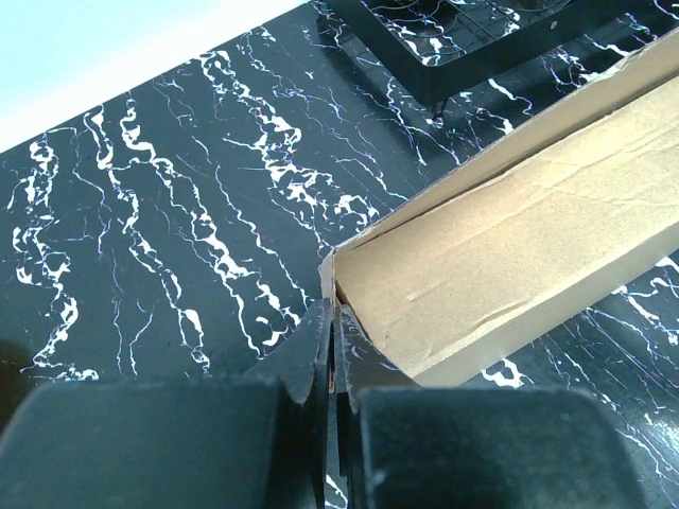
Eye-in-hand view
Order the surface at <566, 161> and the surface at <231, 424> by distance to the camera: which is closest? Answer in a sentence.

Looking at the surface at <566, 161> and the surface at <231, 424>, the camera sits closer to the surface at <231, 424>.

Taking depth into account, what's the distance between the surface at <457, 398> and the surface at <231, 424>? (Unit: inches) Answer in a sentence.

A string stretched from the surface at <457, 398> to the surface at <231, 424> would measure 0.7 inches.

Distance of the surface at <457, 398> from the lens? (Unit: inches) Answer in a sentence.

The photo places the surface at <457, 398> at a depth of 1.3 inches.

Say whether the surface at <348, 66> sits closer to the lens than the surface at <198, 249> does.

nope

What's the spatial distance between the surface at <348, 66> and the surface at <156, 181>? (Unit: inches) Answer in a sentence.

The surface at <348, 66> and the surface at <156, 181> sit about 10.4 inches from each other.

